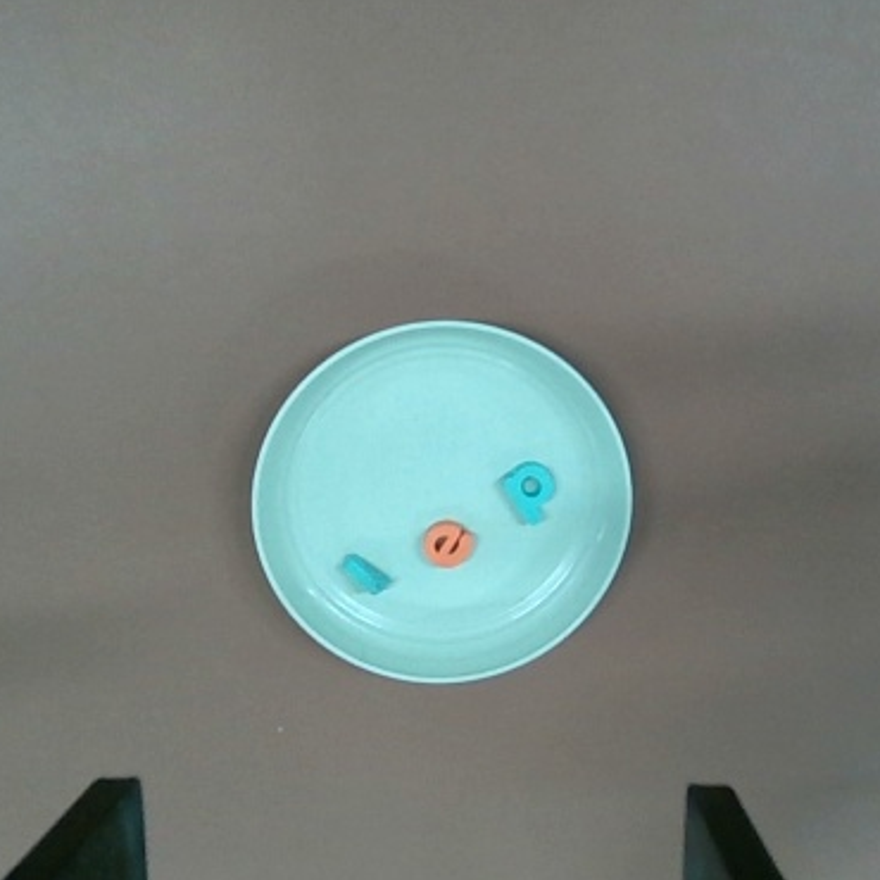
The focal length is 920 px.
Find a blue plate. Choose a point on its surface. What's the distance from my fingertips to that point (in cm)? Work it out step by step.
Where the fingertips would meet: pixel (423, 805), depth ≈ 16.4 cm
Blue plate: pixel (443, 484), depth ≈ 50.1 cm
Ahead = object depth − fingertip depth = 50.1 − 16.4 = 33.7 cm
Right of the fingertips ≈ -1.1 cm
Down from the fingertips ≈ -5.2 cm
Total distance = √(ahead² + right² + down²) = √(33.7² + (-1.1)² + (-5.2)²) = 34.1 cm
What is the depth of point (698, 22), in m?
0.446
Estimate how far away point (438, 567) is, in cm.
51.3
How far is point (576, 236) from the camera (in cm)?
47.2
